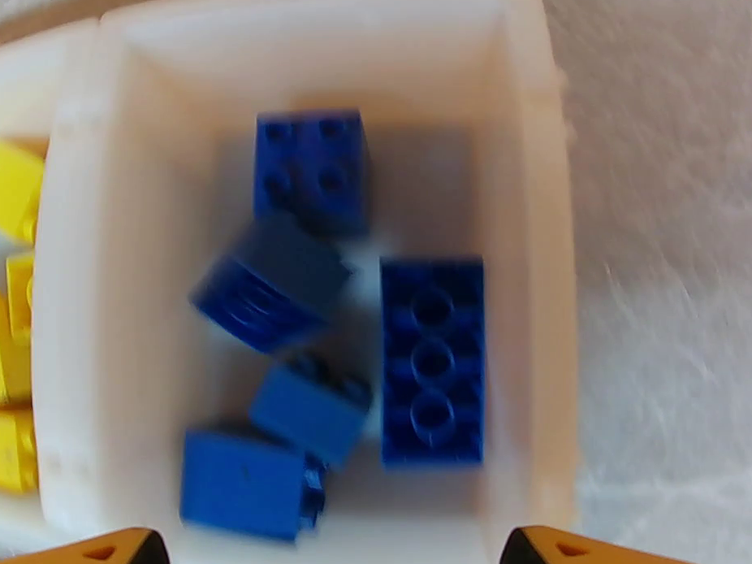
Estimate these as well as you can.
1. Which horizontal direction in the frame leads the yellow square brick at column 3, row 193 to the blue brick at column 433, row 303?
right
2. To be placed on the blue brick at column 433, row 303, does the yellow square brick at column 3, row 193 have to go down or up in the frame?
down
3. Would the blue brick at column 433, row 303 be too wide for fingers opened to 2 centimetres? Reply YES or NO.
YES
